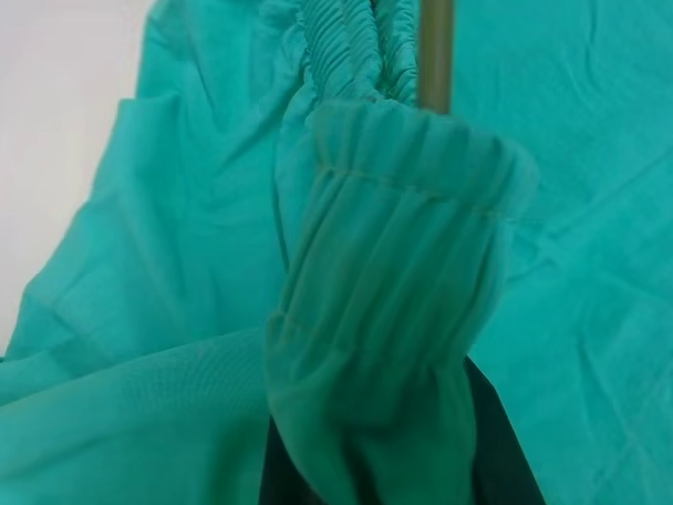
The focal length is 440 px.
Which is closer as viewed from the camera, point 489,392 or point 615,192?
point 489,392

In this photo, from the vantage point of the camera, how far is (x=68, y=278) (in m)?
0.144

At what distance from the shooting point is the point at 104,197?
152 millimetres

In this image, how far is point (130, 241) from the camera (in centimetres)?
14.4

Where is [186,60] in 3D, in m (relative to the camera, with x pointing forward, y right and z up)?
(0.156, -0.054, 0.069)

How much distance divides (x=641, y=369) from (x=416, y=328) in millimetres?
108

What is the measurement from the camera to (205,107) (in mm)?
154

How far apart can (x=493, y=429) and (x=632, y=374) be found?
3.81 inches

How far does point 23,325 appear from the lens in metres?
0.143

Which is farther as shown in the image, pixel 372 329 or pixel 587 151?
pixel 587 151

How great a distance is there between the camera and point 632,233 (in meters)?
0.144

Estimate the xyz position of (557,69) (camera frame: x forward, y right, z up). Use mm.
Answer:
(159, 80, 66)

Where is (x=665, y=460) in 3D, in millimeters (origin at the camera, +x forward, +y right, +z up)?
(126, 95, -60)

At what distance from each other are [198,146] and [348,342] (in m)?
0.115

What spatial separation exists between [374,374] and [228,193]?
0.104 meters

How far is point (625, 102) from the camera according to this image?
0.501 feet

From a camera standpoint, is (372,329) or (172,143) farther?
(172,143)

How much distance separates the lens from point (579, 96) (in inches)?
6.14

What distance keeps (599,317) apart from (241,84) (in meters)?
0.140

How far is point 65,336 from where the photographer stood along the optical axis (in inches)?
5.52
